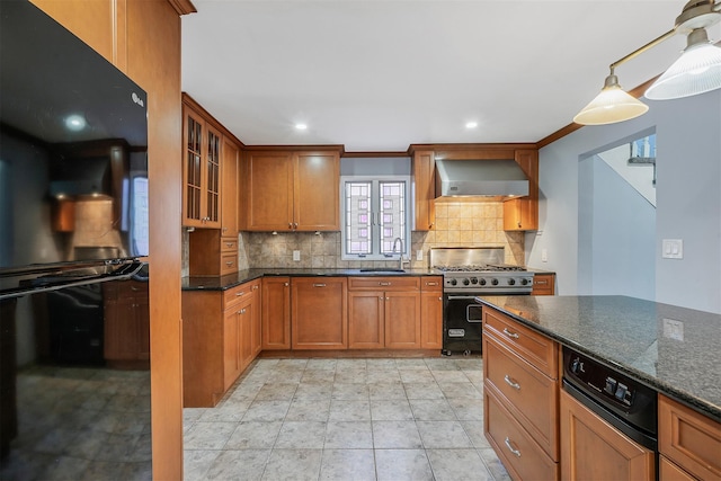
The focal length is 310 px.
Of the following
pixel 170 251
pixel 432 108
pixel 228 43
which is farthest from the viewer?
pixel 432 108

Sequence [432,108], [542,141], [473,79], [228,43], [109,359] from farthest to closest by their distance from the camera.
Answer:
[542,141] > [432,108] > [473,79] > [228,43] > [109,359]

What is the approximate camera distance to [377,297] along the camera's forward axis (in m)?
3.34

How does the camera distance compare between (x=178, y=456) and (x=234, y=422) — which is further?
(x=234, y=422)

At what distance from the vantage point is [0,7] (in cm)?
56

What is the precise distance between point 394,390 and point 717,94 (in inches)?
114

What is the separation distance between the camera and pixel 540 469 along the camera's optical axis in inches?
50.6

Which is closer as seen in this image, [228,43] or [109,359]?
[109,359]

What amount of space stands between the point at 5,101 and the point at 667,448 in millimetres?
1629

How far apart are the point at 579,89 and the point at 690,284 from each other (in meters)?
1.51

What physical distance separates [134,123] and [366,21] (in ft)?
4.04

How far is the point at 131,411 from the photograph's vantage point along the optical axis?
0.98 m

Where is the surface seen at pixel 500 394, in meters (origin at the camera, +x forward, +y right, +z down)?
(1.64, 0.75, 0.82)

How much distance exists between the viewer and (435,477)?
5.49 feet

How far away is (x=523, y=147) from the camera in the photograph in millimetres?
3607

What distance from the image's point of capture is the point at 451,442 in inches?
77.1

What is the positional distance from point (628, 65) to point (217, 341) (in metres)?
3.49

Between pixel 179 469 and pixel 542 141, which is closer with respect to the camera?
pixel 179 469

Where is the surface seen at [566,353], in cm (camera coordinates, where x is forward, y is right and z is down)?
(116, 78, 43)

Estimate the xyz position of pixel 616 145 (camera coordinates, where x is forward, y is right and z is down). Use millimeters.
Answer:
(2613, 2174, -803)

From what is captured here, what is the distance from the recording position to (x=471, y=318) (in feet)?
10.9

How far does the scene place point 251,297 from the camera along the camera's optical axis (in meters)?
3.05

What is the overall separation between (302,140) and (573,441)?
3274mm
